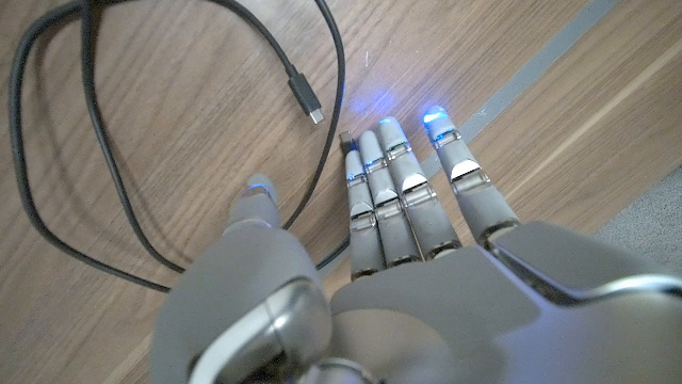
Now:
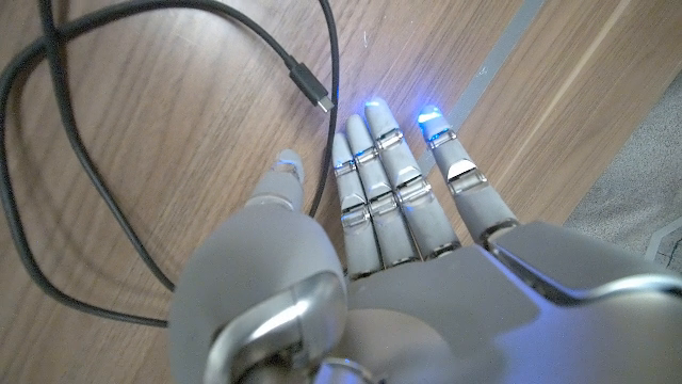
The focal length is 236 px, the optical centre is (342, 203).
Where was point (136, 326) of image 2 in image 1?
[109, 273]
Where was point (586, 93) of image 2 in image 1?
[588, 154]
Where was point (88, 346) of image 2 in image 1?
[63, 280]
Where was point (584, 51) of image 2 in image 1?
[593, 114]
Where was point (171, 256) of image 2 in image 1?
[149, 218]
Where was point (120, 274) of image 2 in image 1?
[101, 224]
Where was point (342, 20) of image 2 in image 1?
[346, 36]
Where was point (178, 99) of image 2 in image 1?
[176, 79]
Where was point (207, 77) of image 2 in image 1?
[206, 64]
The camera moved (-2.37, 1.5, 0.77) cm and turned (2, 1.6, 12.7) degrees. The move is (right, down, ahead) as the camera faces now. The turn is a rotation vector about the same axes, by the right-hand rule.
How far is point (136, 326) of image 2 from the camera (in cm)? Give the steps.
Match in image 1: (109, 273)
Lens distortion: small, but non-square pixels can throw off triangulation
Estimated depth ≈ 17.4 cm
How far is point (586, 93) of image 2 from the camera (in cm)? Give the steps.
Match in image 1: (588, 154)
Lens distortion: small, but non-square pixels can throw off triangulation
Estimated depth ≈ 26.6 cm
